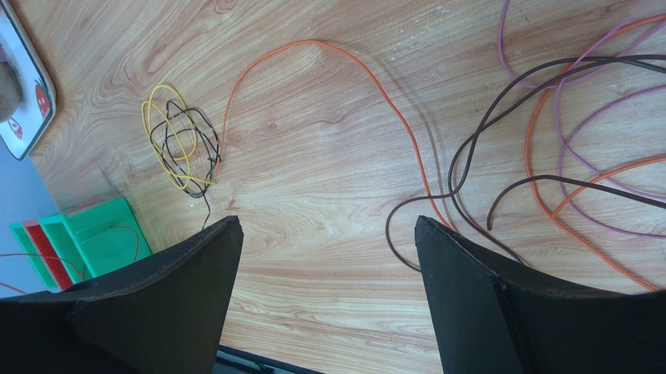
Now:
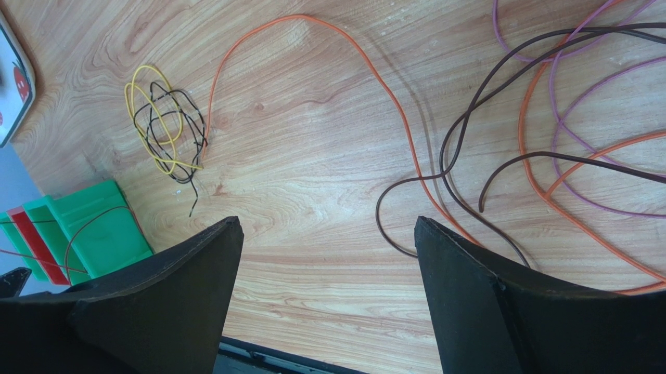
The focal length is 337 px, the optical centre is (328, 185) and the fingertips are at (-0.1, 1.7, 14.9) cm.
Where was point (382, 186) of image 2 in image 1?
[392, 204]
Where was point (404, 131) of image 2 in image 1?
[413, 151]
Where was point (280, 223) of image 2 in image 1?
[291, 238]
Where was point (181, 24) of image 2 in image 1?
[198, 46]
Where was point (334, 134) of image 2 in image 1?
[345, 153]
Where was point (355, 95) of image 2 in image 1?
[366, 116]
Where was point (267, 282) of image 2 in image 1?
[277, 295]
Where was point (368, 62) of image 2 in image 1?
[378, 85]
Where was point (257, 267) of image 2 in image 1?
[268, 280]
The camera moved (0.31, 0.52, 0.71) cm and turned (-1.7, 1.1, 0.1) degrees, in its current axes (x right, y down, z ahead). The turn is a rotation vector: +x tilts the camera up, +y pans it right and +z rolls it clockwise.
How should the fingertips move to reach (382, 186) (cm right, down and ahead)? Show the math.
Match in image 1: (392, 204)
Lens distortion: small
With the camera's turn undone = (392, 204) rotated by (1.7, -1.1, -0.1) degrees = (385, 194)
Shift in y = 194 - 186 = 8 px, too small to triangulate
Depth by eye ~ 22.4 cm
Right of the camera = (x - centre x) * depth / focal length = (382 - 328) * 22.4 / 337 = 3.6 cm
Down from the camera = (y - centre y) * depth / focal length = (186 - 185) * 22.4 / 337 = 0.1 cm
Offset = (right, down, depth) - fingertips = (3.6, 0.1, 22.4) - (-0.1, 1.7, 14.9) = (3.7, -1.6, 7.5) cm
Is that point where the fingertips would close? no
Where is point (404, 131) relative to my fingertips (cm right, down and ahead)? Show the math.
Match in image 1: (413, 151)
Lens distortion: small
With the camera's turn undone = (413, 151) rotated by (1.7, -1.1, -0.1) degrees = (406, 141)
Shift in y = 141 - 131 = 10 px
Pixels from centre = 141 - 185 = -44 px
Depth = (focal length * move down - pixels from centre * move ahead) / shift = (337 * 0.52 - (-44) * 0.71) / 10 = (175.24 - (-31.24)) / 10 = 206.48 / 10 = 20.6 cm
Right of the camera = (x - centre x) * depth / focal length = (404 - 328) * 20.6 / 337 = 4.6 cm
Down from the camera = (y - centre y) * depth / focal length = (131 - 185) * 20.6 / 337 = -3.3 cm
Offset = (right, down, depth) - fingertips = (4.6, -3.3, 20.6) - (-0.1, 1.7, 14.9) = (4.7, -5.0, 5.7) cm
Is that point where the fingertips would close? no
